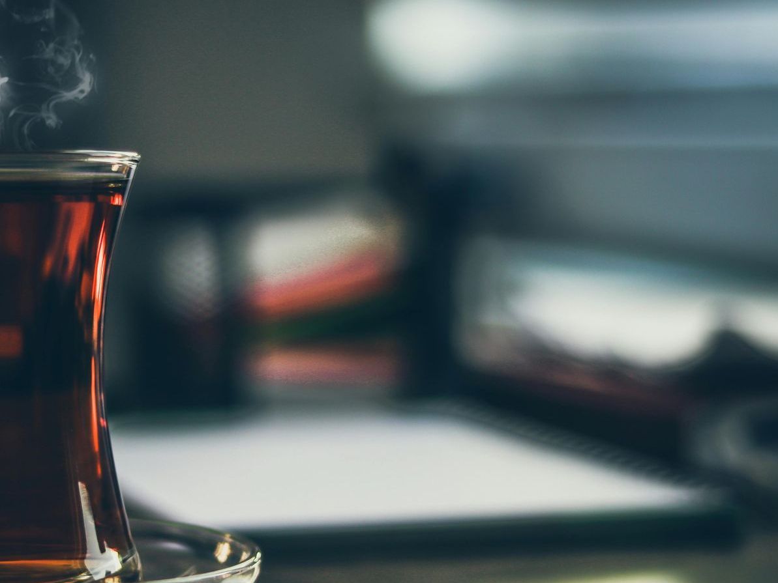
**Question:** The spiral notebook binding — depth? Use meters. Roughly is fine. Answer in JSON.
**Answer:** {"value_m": 0.60}

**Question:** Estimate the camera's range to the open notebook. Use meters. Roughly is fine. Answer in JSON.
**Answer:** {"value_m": 0.53}

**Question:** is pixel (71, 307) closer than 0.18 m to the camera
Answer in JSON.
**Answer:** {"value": false}

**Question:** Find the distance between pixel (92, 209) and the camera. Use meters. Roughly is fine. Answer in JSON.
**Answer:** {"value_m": 0.37}

